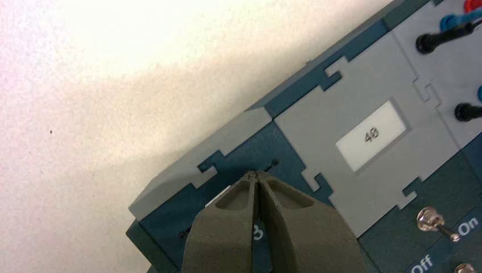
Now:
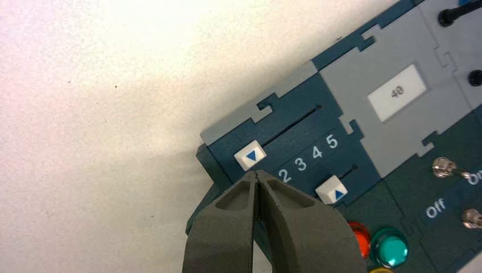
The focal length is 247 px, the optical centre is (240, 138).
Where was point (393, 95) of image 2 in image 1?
[367, 139]
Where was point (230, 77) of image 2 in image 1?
[185, 112]
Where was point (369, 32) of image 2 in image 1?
[334, 67]
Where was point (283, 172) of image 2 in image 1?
hidden
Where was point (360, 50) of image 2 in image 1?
[324, 89]
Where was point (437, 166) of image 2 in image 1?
[422, 219]
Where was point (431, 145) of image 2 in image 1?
[413, 194]
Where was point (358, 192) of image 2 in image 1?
hidden
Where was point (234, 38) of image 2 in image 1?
[188, 66]
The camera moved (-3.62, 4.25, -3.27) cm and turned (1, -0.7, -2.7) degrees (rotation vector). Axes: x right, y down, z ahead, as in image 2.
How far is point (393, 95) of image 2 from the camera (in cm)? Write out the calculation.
In image 1: (367, 139)
Lens distortion: small
Corrected for the turn = (367, 139) rotated by (-1, 0.7, 2.7) degrees = (371, 149)
Disparity in y = 149 - 95 = 54 px
Pixels from centre = 149 - 138 = 11 px
Depth = (focal length * move down - pixels from centre * move ahead) / disparity = (247 * 4.25 - 11 * (-3.27)) / 54 = (1049.75 - (-35.97)) / 54 = 1085.72 / 54 = 20.1 cm
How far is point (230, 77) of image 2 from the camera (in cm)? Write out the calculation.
In image 1: (185, 112)
Lens distortion: small
Corrected for the turn = (185, 112) rotated by (-1, 0.7, 2.7) degrees = (189, 114)
Disparity in x = 189 - 230 = -41 px
Pixels from centre = 189 - 240 = -51 px
Depth = (focal length * move right - pixels from centre * move ahead) / disparity = (247 * (-3.62) - (-51) * (-3.27)) / (-41) = (-894.14 - 166.77) / (-41) = -1060.91 / (-41) = 25.9 cm
